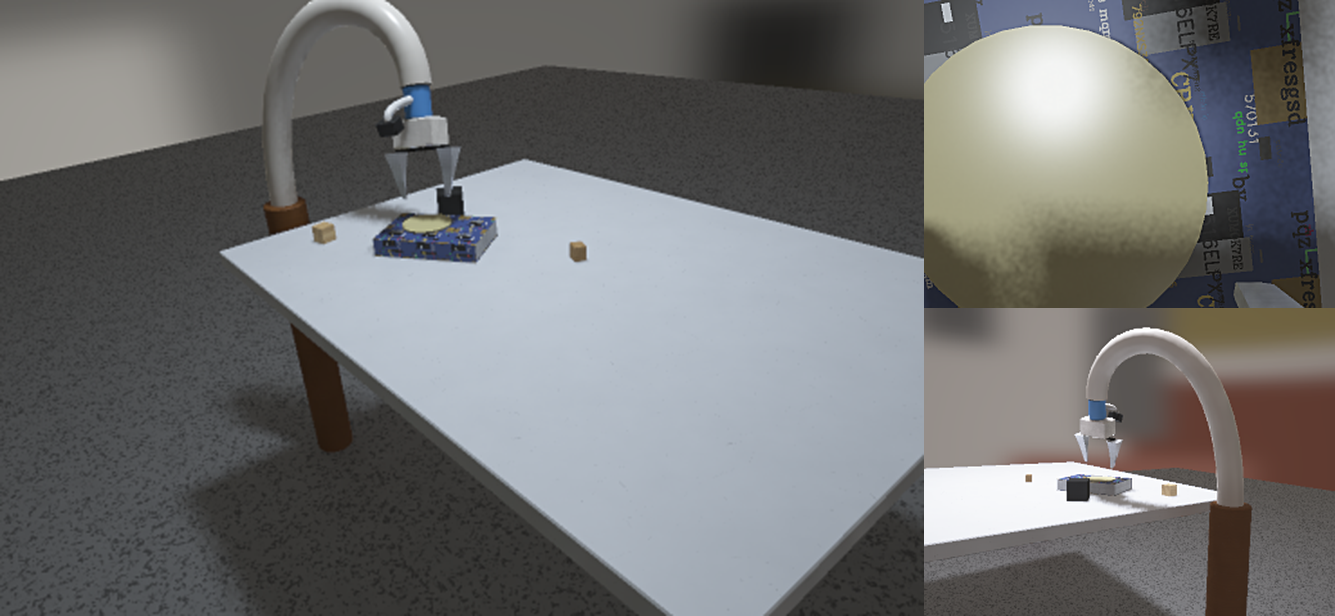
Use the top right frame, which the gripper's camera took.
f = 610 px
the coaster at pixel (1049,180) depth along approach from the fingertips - 0.044 m
